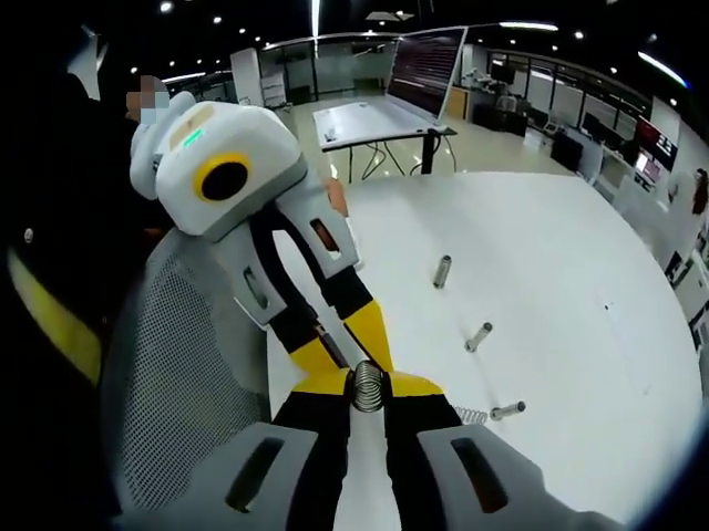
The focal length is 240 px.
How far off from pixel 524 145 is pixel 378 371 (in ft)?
15.474

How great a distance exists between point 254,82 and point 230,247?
22.332 ft

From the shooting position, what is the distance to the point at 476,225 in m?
0.418

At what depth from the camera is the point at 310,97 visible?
183.76 inches

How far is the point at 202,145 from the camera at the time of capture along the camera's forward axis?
0.064m

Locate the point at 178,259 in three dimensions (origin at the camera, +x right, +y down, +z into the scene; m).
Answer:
(-0.214, -0.013, 0.210)

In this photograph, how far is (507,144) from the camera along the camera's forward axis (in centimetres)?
296.7

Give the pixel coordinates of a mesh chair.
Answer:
(167, 377)

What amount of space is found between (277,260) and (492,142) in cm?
407.3

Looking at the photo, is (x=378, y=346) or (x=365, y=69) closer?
(x=378, y=346)

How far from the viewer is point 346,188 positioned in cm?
52.1

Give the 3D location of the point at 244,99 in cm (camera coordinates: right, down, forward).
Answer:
(-311.5, -447.6, 430.4)

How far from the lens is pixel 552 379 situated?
0.213 metres

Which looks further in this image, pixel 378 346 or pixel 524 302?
pixel 524 302

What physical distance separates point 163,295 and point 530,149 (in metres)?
4.647

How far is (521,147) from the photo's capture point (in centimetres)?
294.5

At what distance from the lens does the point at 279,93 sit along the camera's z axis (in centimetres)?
453.4
